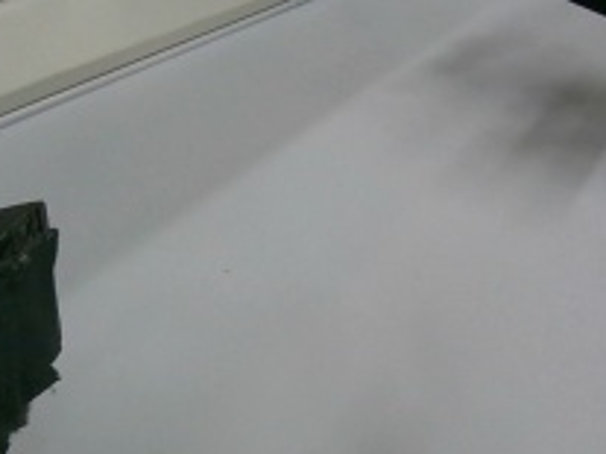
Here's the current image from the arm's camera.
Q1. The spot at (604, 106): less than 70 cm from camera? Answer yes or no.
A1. Yes.

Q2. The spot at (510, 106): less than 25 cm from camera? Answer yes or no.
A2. No.

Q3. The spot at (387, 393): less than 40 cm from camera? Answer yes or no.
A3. Yes.

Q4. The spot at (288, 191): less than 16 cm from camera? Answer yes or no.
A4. No.

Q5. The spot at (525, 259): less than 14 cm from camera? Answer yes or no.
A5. No.

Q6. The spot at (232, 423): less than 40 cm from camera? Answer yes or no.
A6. Yes.

